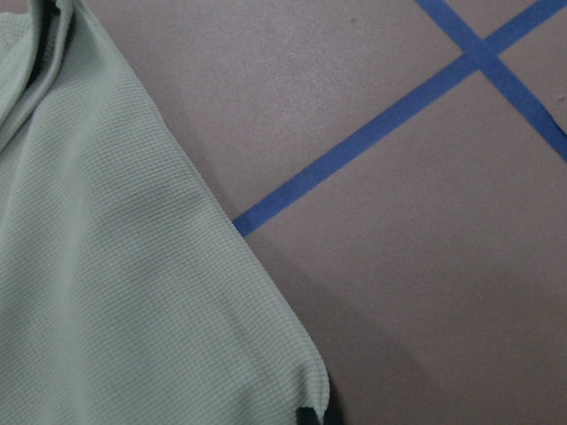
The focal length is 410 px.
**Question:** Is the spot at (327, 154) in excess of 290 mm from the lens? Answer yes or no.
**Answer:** No.

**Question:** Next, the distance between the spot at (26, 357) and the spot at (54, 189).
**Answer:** Approx. 79 mm.

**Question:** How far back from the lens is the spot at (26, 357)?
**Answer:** Approx. 189 mm.

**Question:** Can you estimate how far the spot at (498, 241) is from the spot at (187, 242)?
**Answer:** Approx. 135 mm.

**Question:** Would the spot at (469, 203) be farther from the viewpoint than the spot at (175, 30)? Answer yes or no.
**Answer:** No.

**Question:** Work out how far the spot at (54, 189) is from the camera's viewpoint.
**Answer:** Approx. 197 mm.

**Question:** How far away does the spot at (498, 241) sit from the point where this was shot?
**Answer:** Approx. 173 mm.

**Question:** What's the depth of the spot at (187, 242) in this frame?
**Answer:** Approx. 185 mm.

